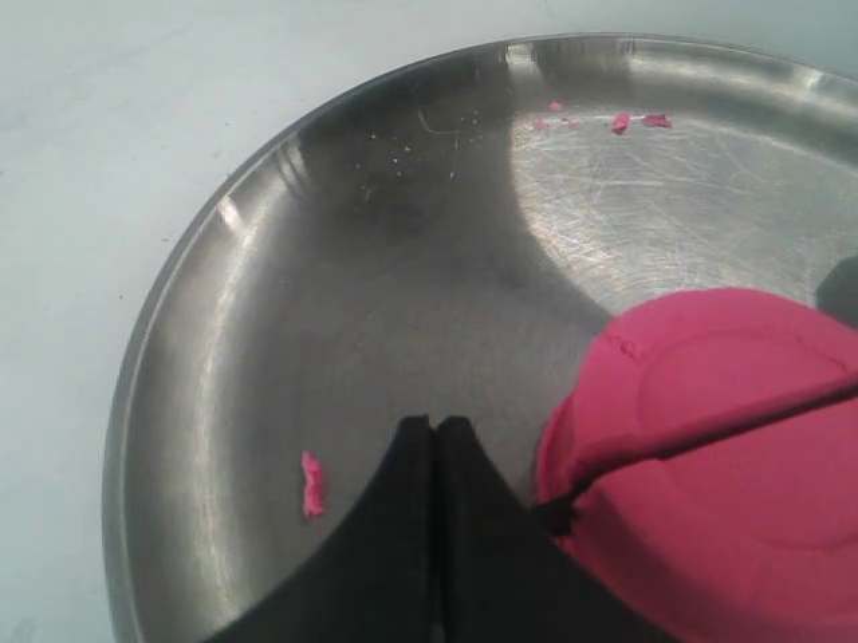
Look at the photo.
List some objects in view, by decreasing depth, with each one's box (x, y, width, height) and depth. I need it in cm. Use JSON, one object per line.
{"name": "small pink fragment", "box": [642, 114, 30, 15], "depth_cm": 22.7}
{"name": "small pink fragment", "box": [611, 113, 20, 22], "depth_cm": 22.7}
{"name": "round metal tray", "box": [105, 36, 753, 607], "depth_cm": 19.6}
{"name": "small pink fragment", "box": [302, 450, 24, 67], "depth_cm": 14.5}
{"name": "pink round object", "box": [538, 288, 320, 355], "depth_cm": 10.6}

